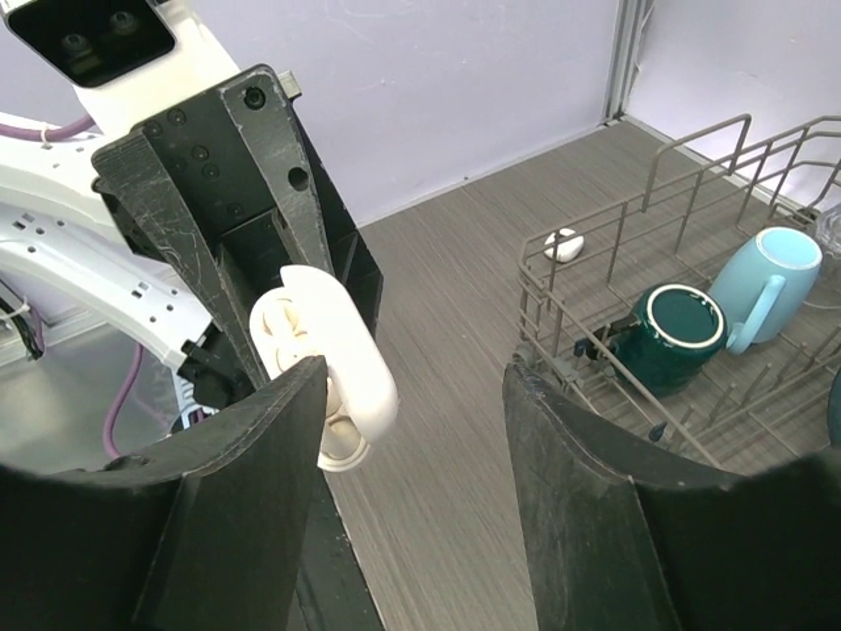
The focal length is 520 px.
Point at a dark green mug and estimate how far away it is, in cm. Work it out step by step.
Pixel: (673, 331)
Endpoints: (629, 370), (705, 294)
Apparent size = sqrt((705 - 629)**2 + (370 - 294)**2) = 107 px
Physical size ~ 9.9 cm
Distance from the camera = focal length * physical size / apparent size = 520 * 9.9 / 107 = 48.1 cm
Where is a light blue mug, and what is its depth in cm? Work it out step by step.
Pixel: (766, 281)
Endpoints: (730, 258), (792, 315)
Apparent size = sqrt((792 - 730)**2 + (315 - 258)**2) = 84 px
Physical size ~ 8.0 cm
Distance from the camera = focal length * physical size / apparent size = 520 * 8.0 / 84 = 49.5 cm
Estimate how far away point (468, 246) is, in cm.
73.4
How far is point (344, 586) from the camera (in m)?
0.46
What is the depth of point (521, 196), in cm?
79.2
